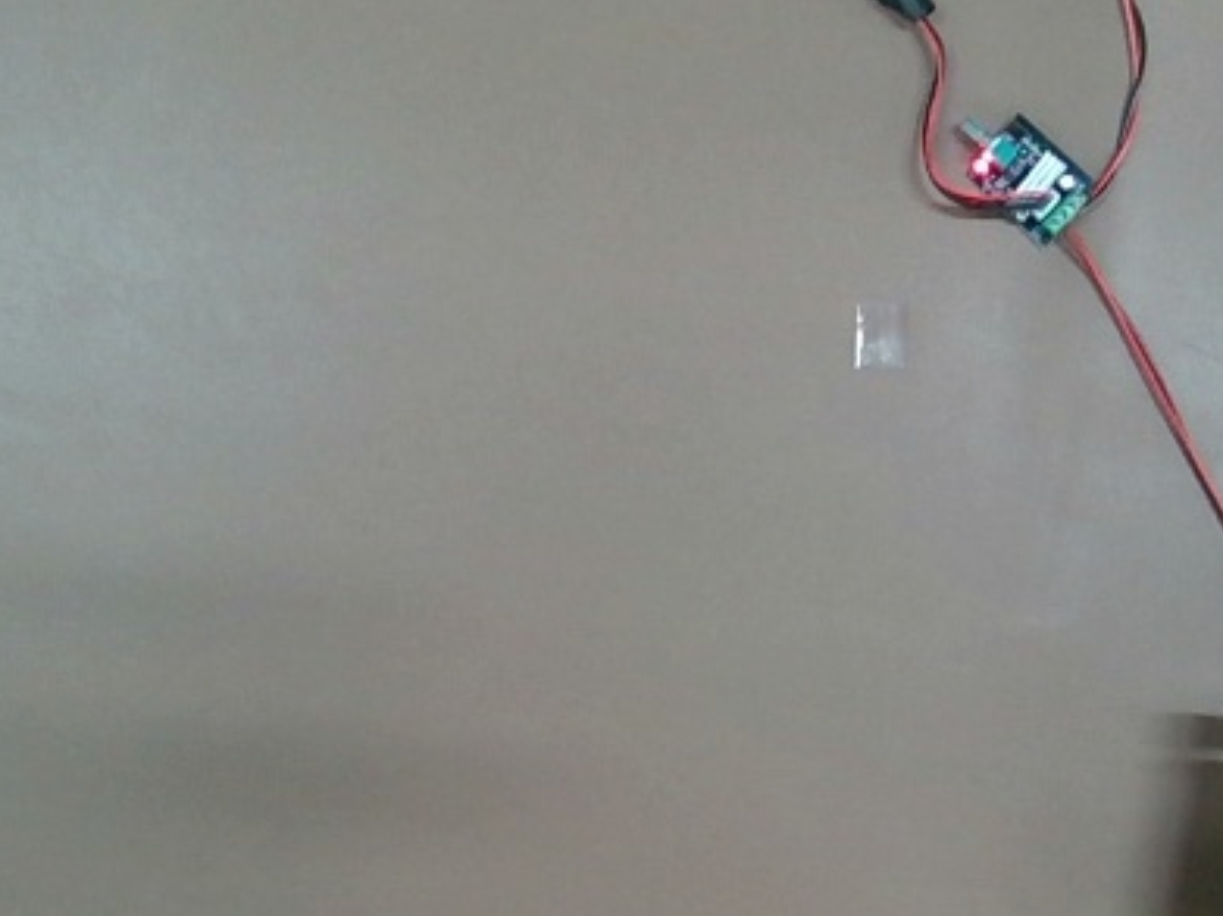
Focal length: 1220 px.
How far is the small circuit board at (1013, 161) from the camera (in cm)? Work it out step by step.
Actual span ≈ 6.1 cm
Edge pixels: (975, 125), (1073, 218)
Span in pixels = √((1073 − 975)² + (218 − 125)²) = 135 px
Depth = focal length × actual span ÷ span in pixels = 1220 × 6.1 ÷ 135 = 55.1 cm
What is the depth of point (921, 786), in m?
0.585
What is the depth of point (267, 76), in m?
0.535
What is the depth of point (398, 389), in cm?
55.4
